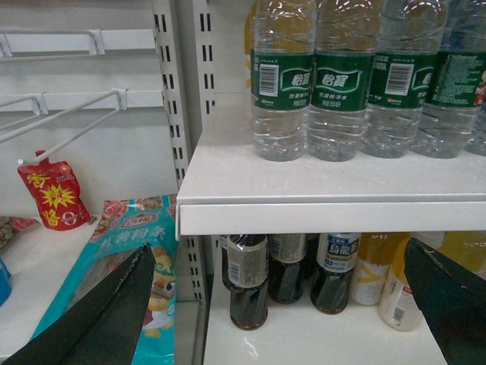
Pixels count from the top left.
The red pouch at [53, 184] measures 93 mm across.
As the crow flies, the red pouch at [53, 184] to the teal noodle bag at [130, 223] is 179 mm.
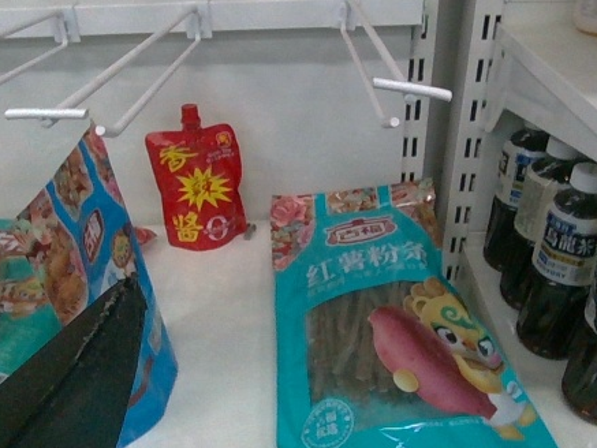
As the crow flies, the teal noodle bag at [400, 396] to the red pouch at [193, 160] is 330 mm.
